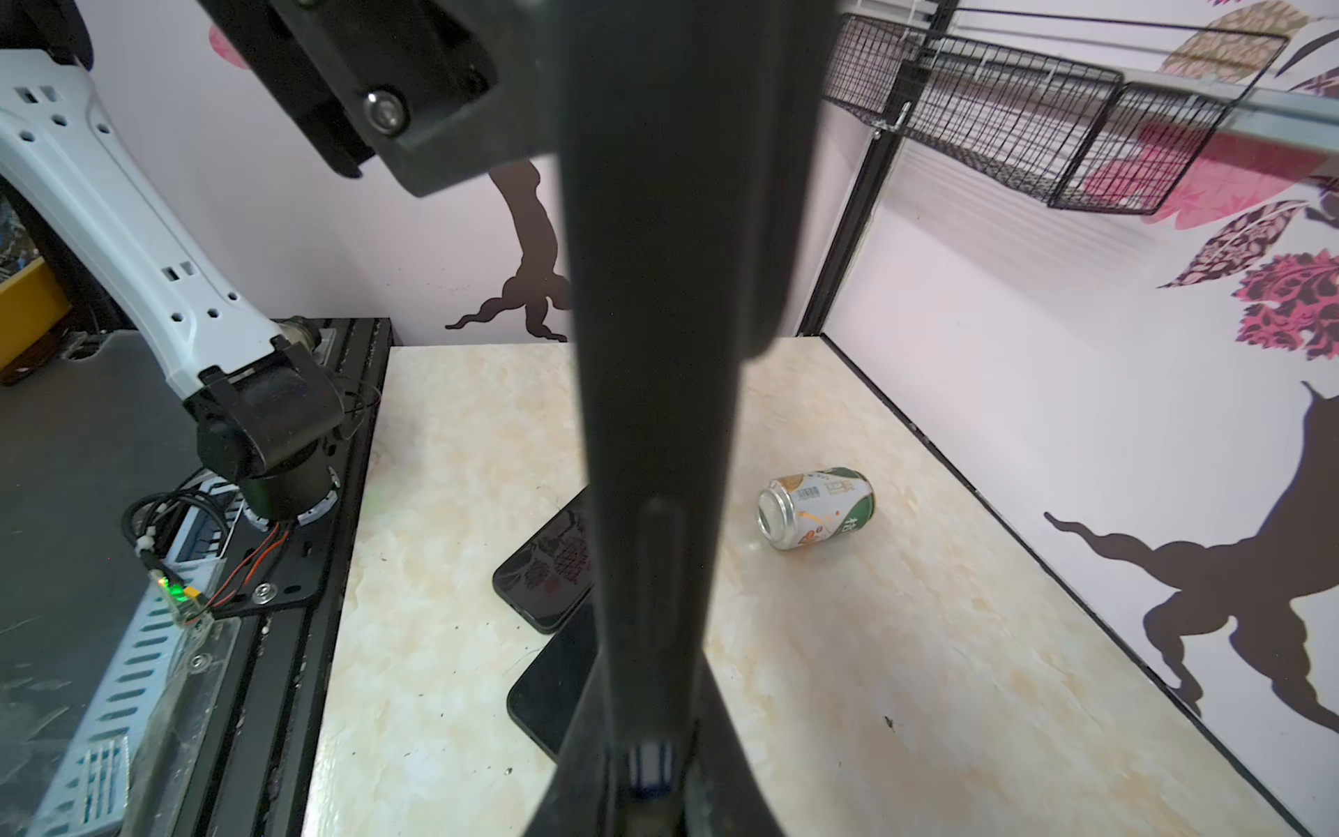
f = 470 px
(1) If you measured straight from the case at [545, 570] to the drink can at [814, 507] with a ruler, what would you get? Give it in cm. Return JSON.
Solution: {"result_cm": 26.0}
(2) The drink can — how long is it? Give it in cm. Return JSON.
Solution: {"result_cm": 12.2}
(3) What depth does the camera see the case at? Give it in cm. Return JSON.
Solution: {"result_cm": 41.7}
